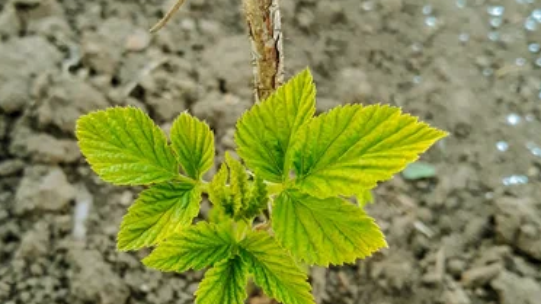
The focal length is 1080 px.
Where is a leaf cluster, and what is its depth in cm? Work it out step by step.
Pixel: (255, 192)
Opposite edges: (127, 213), (444, 134)
Size in pixels = sqrt((444 - 127)^2 + (213 - 134)^2) = 327 px
True size: about 7.9 cm
Depth = focal length * true size / size in pixels = 1080 * 7.9 / 327 = 26.1 cm
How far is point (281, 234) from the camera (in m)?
0.257
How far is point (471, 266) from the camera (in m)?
0.377
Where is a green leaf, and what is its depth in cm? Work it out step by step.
Pixel: (359, 149)
Opposite edges: (295, 169), (442, 131)
Size in pixels = sqrt((442 - 295)^2 + (169 - 131)^2) = 152 px
True size: about 3.5 cm
Depth = focal length * true size / size in pixels = 1080 * 3.5 / 152 = 24.9 cm
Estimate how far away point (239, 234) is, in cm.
27.4
